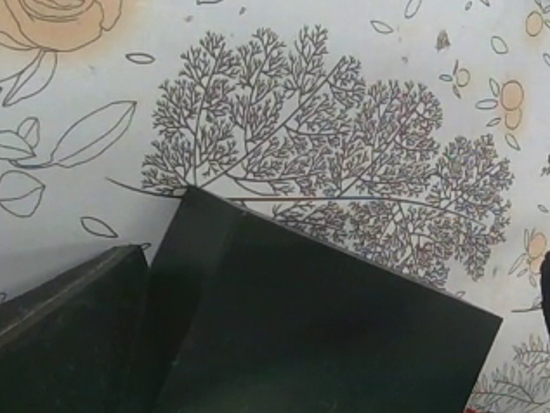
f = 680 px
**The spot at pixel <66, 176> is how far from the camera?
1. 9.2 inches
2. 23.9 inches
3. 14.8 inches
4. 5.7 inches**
4.

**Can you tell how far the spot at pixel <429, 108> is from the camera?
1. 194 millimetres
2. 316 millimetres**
1.

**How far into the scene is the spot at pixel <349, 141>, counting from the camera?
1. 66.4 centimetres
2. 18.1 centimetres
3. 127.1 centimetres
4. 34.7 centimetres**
2.

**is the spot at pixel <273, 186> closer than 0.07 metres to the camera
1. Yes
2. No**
2.

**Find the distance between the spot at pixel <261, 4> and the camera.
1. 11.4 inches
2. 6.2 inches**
2.

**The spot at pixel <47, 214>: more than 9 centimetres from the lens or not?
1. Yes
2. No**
1.

